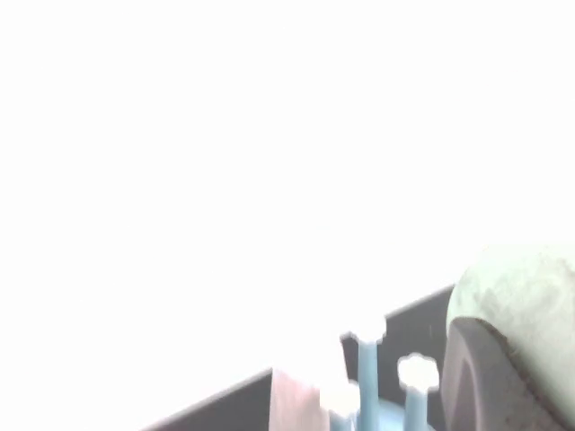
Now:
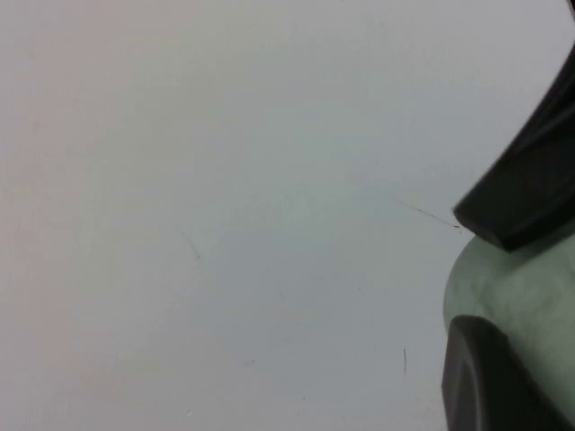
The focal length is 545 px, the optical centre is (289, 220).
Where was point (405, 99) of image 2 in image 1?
out of view
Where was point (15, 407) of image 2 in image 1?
out of view
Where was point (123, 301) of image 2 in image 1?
out of view
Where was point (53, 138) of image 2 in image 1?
out of view
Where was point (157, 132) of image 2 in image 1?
out of view
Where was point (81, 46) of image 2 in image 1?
out of view
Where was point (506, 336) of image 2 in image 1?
on the gripper
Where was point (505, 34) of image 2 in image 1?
out of view
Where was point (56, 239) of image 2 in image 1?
out of view
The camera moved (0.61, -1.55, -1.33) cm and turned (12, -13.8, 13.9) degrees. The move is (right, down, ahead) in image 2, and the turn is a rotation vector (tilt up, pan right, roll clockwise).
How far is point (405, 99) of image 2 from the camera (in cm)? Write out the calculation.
Match in image 1: out of view, so can't triangulate
Depth ~ 56.7 cm
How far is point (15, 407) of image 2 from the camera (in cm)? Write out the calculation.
Match in image 1: out of view, so can't triangulate
Depth ~ 45.2 cm
